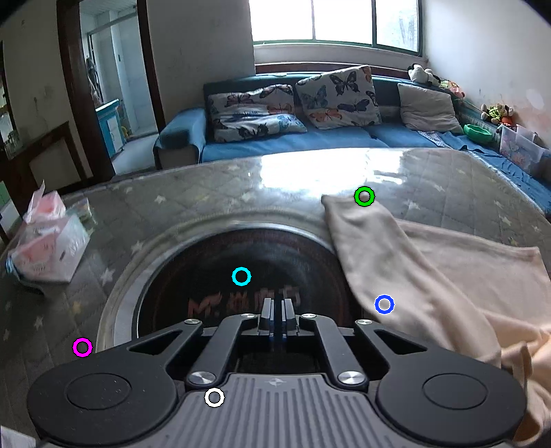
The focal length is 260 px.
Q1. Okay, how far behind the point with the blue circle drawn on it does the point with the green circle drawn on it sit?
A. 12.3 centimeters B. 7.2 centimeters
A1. A

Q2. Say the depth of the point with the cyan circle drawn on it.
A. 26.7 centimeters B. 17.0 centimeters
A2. A

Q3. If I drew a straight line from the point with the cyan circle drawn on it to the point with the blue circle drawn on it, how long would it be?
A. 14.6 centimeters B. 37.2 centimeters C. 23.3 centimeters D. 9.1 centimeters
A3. A

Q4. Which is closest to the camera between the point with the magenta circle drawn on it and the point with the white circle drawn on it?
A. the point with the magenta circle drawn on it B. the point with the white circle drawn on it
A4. B

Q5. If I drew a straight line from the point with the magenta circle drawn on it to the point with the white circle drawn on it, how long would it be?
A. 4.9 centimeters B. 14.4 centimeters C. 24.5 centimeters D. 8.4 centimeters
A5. C

